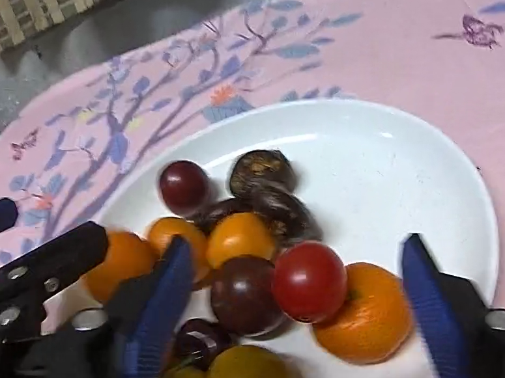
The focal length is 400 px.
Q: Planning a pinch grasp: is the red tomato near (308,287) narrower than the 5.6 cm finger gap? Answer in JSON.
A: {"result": true}
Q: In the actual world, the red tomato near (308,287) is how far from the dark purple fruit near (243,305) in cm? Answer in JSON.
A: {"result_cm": 4.4}
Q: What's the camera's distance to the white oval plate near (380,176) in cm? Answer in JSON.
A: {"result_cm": 25.0}
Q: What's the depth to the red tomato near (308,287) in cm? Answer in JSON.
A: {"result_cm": 14.1}
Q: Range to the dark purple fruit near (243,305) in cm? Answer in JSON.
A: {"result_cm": 16.8}
